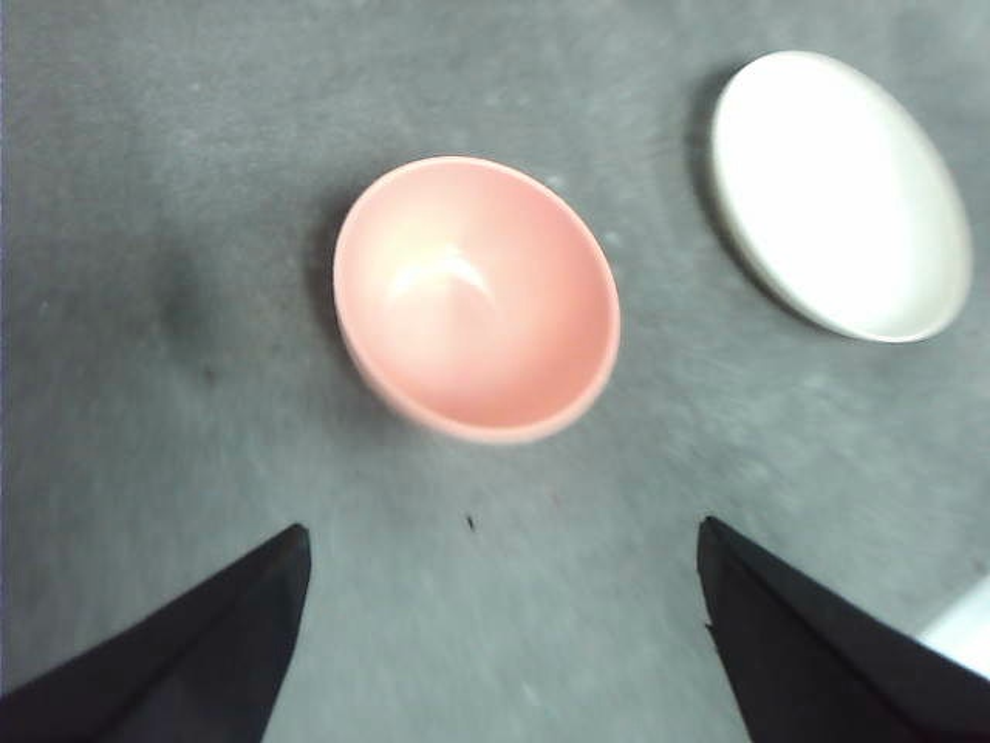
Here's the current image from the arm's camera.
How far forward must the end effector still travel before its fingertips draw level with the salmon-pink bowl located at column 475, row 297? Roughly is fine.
22 cm or so.
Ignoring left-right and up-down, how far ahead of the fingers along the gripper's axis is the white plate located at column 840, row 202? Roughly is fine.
That'd be 37 cm.
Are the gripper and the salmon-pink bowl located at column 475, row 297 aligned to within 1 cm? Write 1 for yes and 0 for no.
0
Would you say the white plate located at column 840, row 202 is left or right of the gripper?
It's right for the white plate located at column 840, row 202.
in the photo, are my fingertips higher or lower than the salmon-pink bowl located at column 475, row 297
In the photo, the fingertips appear lower than the salmon-pink bowl located at column 475, row 297.
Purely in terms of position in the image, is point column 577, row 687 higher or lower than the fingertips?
In the image, point column 577, row 687 appears lower than the fingertips.
